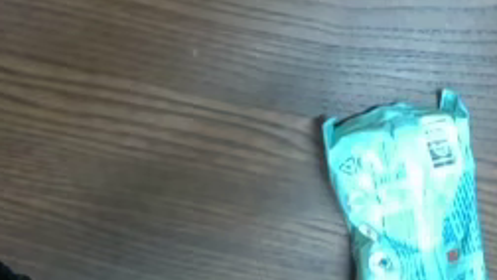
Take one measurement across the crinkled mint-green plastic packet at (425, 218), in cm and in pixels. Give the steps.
Real size ≈ 6.4 cm
Opposite edges: (352, 232), (476, 210)
Size in pixels = √((476 − 352)² + (232 − 210)²) = 126 px
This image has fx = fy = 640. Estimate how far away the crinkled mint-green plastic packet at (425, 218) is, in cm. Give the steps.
Distance from the camera = focal length × real size ÷ size in pixels = 640 × 6.4 ÷ 126 = 32.5 cm
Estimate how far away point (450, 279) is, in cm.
32.0
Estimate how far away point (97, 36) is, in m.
0.330
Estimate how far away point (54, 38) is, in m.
0.328
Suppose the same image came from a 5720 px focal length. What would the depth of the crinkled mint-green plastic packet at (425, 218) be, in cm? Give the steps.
Distance from the camera = focal length × real size ÷ size in pixels = 5720 × 6.4 ÷ 126 = 290.5 cm
